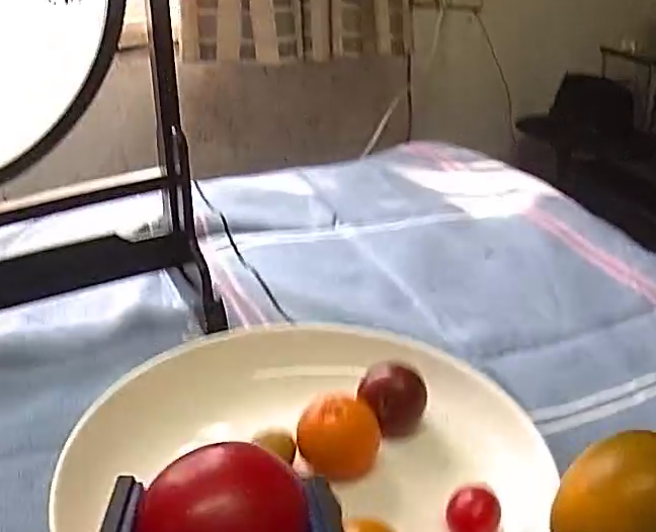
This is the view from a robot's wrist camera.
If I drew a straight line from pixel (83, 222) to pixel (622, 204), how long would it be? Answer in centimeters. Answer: 103.3 centimeters.
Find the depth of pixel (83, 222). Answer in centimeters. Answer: 62.0 centimeters.
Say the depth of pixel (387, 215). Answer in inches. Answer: 26.1 inches.
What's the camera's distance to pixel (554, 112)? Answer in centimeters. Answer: 133.4 centimeters.
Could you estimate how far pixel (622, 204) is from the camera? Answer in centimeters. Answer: 118.0 centimeters.
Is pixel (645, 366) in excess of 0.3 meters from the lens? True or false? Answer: True.
